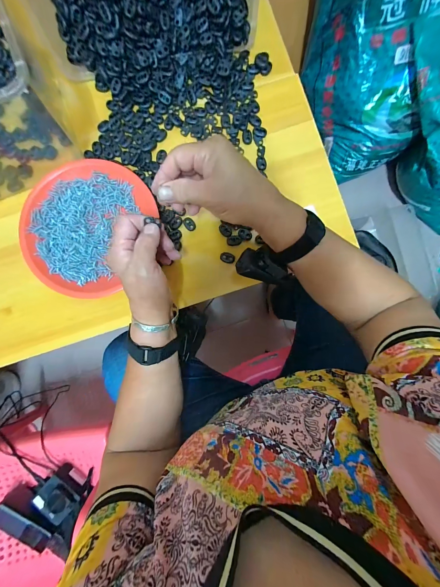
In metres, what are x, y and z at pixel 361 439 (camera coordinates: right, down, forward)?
(0.116, 0.119, 0.191)

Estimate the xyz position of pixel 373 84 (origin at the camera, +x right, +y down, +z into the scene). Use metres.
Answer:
(0.415, -0.566, 0.628)

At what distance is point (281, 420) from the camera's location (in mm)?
232

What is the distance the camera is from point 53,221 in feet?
1.12

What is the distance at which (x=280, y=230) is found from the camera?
0.24 m

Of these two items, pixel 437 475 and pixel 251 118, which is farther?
pixel 251 118

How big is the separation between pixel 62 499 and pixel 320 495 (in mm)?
563

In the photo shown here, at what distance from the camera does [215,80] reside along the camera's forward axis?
0.35 m

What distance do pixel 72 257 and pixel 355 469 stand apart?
0.40 metres

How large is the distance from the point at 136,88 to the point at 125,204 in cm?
17.6

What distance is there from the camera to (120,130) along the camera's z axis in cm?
36.0

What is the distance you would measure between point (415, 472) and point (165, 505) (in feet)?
0.66

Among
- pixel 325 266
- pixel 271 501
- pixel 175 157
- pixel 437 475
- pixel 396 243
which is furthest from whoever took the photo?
pixel 396 243

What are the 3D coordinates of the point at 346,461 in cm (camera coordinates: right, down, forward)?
(9.6, 12.7, 17.6)

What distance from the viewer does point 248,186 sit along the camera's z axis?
0.22 metres

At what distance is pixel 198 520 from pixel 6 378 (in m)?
0.96

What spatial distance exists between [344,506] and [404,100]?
928 mm

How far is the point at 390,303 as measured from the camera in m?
0.27

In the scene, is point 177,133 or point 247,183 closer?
point 247,183

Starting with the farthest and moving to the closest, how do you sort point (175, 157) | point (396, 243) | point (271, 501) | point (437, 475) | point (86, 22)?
point (396, 243) → point (86, 22) → point (175, 157) → point (271, 501) → point (437, 475)

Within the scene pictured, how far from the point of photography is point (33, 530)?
1.545 feet

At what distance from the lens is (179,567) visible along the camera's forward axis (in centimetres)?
16.8

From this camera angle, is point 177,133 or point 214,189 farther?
point 177,133
